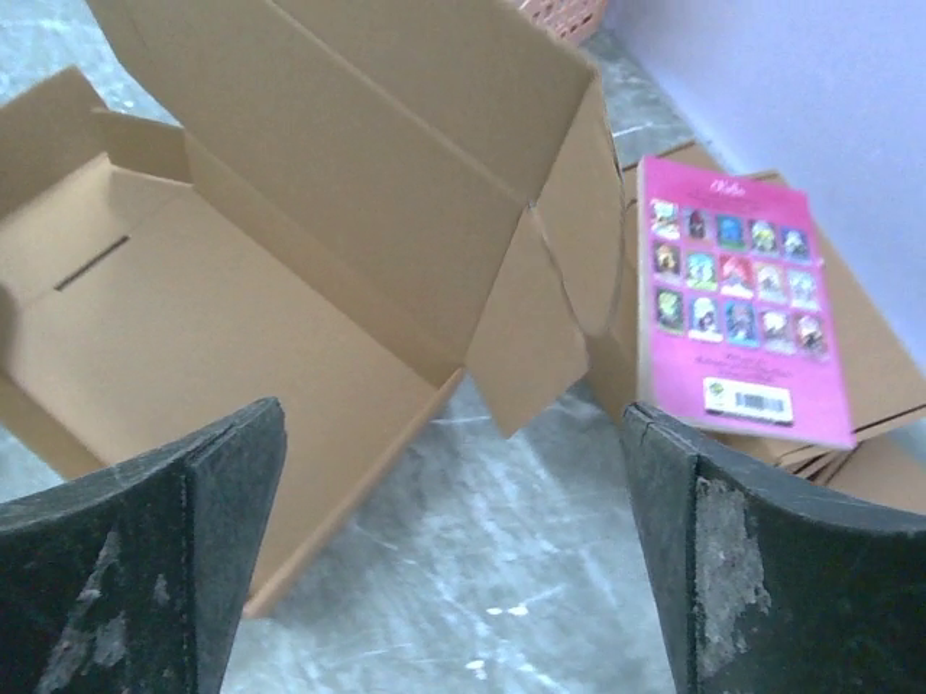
The pink booklet @ (738, 339) never gets reached by a sideways scan starting at the image centre if the scan goes which way, right or left? left
Taking the gripper as zero, is the pink booklet @ (738, 339)'s sideways error toward the camera's left or right? right
